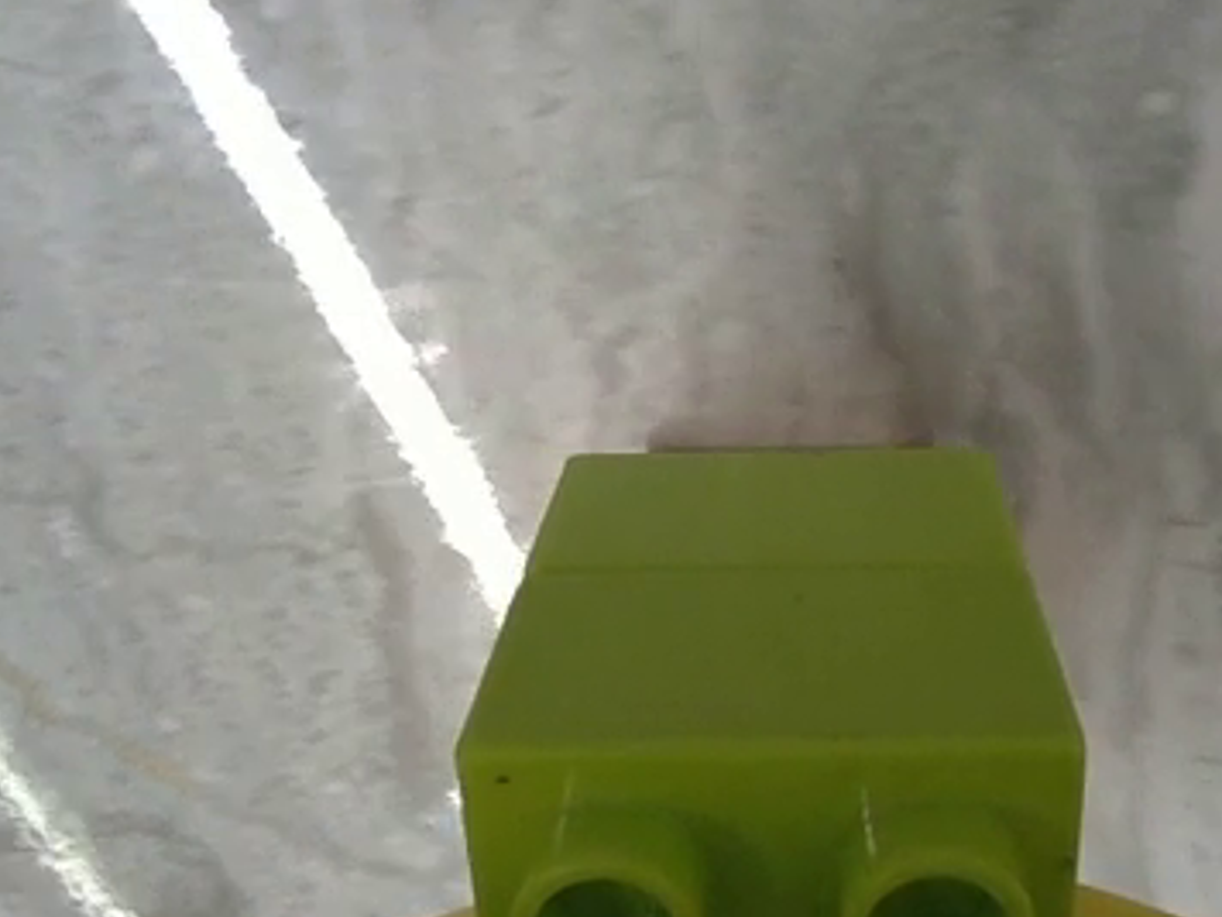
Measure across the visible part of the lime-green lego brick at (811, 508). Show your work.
Actual size ≈ 3.2 cm
Edge pixels: (546, 513), (1003, 506)
Size in the image = sqrt((1003 - 546)^2 + (513 - 506)^2) = 457 px
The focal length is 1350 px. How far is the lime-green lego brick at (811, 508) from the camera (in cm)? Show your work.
Depth = focal length * actual size / size in the image = 1350 * 3.2 / 457 = 9.5 cm
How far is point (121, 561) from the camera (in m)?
0.15
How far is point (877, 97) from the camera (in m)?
0.13
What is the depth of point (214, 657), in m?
0.16
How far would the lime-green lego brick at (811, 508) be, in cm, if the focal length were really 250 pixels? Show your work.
Depth = focal length * actual size / size in the image = 250 * 3.2 / 457 = 1.8 cm
